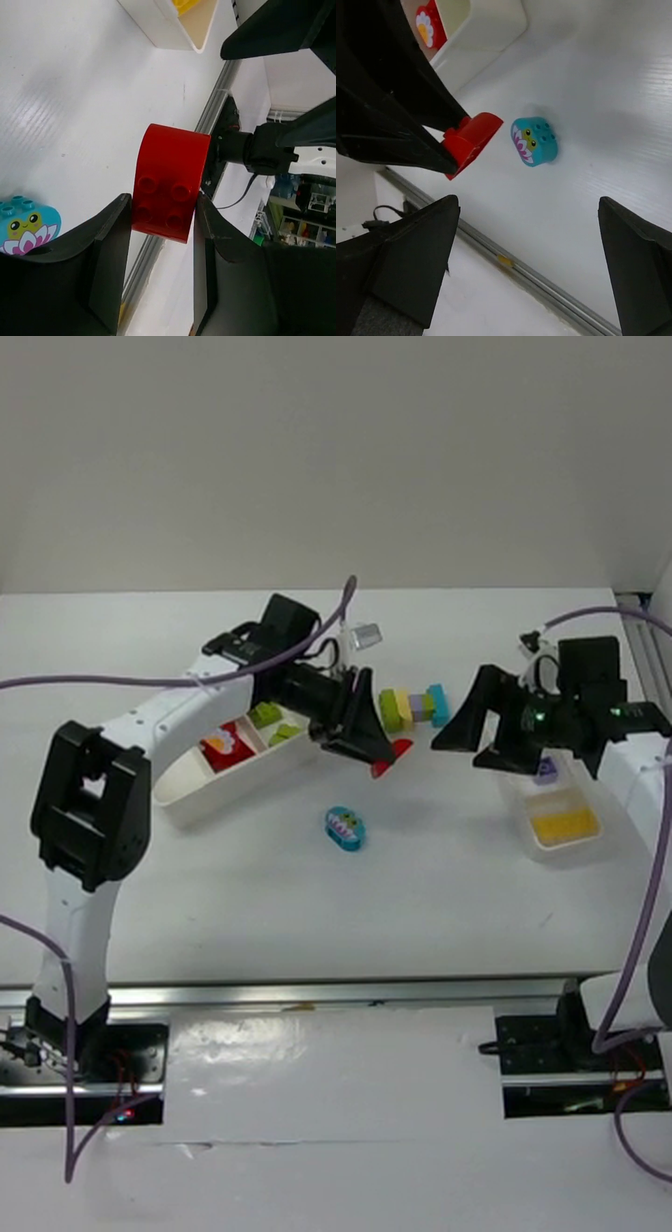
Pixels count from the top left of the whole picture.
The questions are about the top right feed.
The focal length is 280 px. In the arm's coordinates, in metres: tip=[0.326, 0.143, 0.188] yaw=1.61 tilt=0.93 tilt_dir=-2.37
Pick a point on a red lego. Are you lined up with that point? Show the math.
Red lego: pixel (472, 140)
Where the gripper would land if lowered straight down: (647, 156)
Gap right in the picture ≈ -0.051 m
Gap up in the picture ≈ 0.027 m
Picture right, in the arm's axes = (cos(yaw), sin(yaw)) = (cos(1.61), sin(1.61)) = (-0.039, 0.999)
Picture up, in the arm's axes = (-sin(yaw), cos(yaw)) = (-0.999, -0.039)
Move = gap right × picture right + gap up × picture up = -0.051 × (-0.039, 0.999) + 0.027 × (-0.999, -0.039) = (-0.025, -0.052) m
Goal = tip + move = (0.326, 0.143) + (-0.025, -0.052) = (0.301, 0.091) m
Length of the move = √((-0.025)² + (-0.052)²) = 0.058 m
Lined up (within 0.02 m)? 0.058 ≥ 0.02, so no
